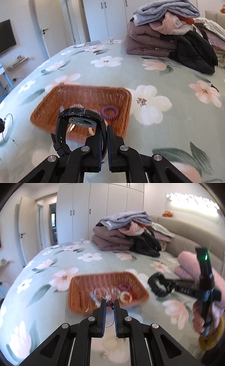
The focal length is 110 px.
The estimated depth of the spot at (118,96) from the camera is 32.2 cm.
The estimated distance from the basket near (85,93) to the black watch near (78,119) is 24.8 cm.
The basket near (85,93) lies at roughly 34.9 cm from the camera.
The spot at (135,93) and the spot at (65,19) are 314.9 cm apart.
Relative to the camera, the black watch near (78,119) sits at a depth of 10.8 cm.
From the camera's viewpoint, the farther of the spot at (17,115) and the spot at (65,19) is the spot at (65,19).
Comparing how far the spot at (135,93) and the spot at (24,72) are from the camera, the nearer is the spot at (135,93).
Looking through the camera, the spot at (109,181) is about 17.0 cm away.
